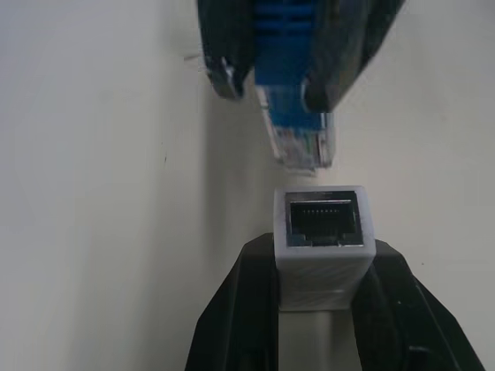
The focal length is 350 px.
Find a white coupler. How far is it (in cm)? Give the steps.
Pixel: (320, 243)
Edges: (275, 250), (374, 245)
Size in the image = √((374 - 275)² + (250 - 245)²) = 99 px
Real size ≈ 2.0 cm
Distance = focal length × real size / size in the image = 350 × 2.0 / 99 = 7.1 cm
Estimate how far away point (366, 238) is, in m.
0.073
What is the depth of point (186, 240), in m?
0.103
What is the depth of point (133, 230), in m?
0.104
